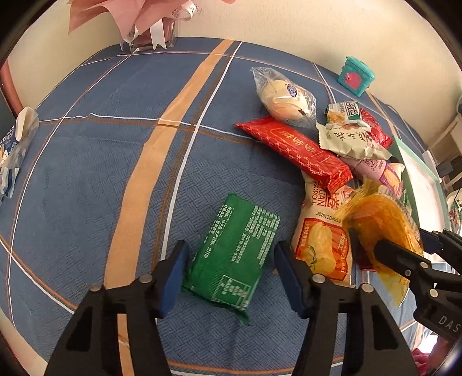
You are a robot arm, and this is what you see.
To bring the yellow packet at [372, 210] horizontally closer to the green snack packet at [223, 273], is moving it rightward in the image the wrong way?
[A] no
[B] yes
[B] yes
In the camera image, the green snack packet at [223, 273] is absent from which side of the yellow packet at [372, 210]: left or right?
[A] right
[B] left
[A] right
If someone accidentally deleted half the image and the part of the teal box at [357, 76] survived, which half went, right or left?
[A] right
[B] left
[B] left
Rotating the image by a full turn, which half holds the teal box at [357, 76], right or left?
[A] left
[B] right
[B] right
